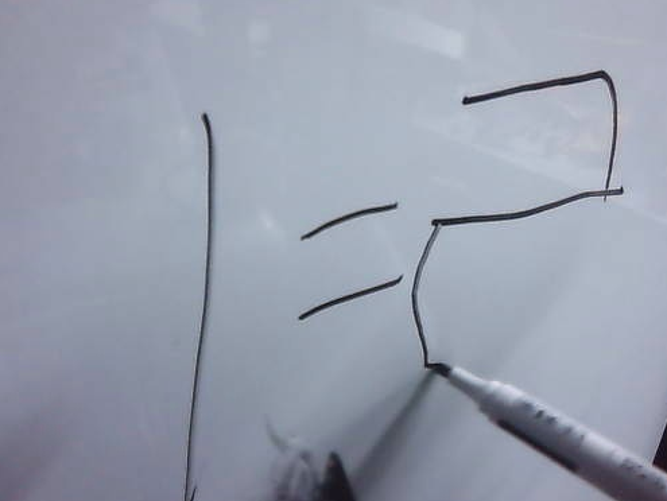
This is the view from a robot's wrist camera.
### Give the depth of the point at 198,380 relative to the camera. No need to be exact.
Somewhere near 18 centimeters.

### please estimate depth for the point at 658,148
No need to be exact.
Its depth is about 24 centimeters.

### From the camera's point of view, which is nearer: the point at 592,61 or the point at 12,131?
Going with the point at 12,131.

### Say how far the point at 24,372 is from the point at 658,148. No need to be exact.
Just about 23 centimeters.

